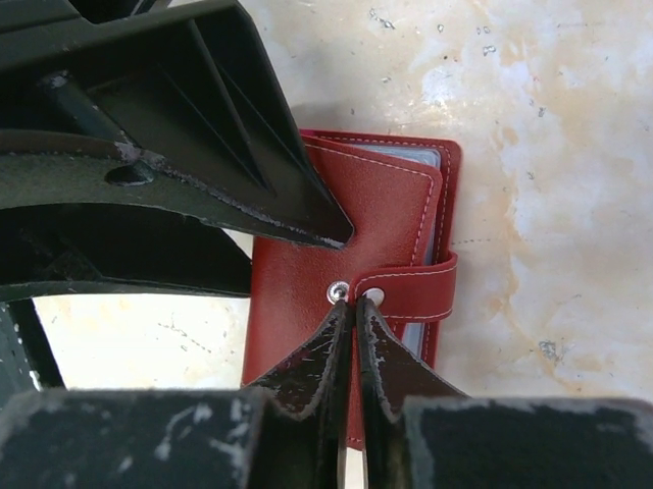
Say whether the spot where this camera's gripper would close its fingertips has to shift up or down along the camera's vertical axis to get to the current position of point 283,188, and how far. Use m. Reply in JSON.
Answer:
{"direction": "up", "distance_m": 0.038}

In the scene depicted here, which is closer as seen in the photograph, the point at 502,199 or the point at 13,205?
the point at 13,205

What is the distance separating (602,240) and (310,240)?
10.4 centimetres

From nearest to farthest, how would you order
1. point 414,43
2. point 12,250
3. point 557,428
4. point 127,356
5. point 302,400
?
point 557,428
point 302,400
point 12,250
point 414,43
point 127,356

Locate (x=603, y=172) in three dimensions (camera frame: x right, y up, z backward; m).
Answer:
(0.096, 0.025, -0.145)

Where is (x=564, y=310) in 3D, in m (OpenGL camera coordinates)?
(0.090, -0.025, -0.159)

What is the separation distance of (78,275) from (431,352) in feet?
0.42

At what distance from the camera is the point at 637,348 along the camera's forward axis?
15.2cm

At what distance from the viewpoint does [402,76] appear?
0.16m

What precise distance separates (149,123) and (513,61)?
119 mm

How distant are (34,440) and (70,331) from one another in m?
0.26

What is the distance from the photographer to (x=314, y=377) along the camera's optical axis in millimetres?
83

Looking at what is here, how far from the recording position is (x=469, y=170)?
6.34 inches

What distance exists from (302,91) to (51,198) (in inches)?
4.42

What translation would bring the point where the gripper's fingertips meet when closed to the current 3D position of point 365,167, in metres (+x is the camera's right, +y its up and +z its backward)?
(0.004, 0.048, -0.004)

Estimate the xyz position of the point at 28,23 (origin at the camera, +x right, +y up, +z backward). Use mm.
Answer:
(-50, 38, -79)

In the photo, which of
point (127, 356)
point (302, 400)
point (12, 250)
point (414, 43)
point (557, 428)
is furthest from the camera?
point (127, 356)

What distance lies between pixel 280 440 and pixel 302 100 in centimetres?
15.6

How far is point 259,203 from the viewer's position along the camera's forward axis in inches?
4.80

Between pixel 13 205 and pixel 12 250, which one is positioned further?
pixel 12 250

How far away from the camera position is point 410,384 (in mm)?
78

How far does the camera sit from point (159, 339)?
236 millimetres

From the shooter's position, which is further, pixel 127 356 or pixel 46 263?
pixel 127 356

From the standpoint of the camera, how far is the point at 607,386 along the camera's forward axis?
15.9 centimetres

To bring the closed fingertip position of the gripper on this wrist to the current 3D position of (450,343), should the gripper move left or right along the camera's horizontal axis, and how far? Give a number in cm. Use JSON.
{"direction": "right", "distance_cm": 4.2}

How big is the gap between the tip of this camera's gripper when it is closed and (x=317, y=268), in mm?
23

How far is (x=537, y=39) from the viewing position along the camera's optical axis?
14.4 centimetres
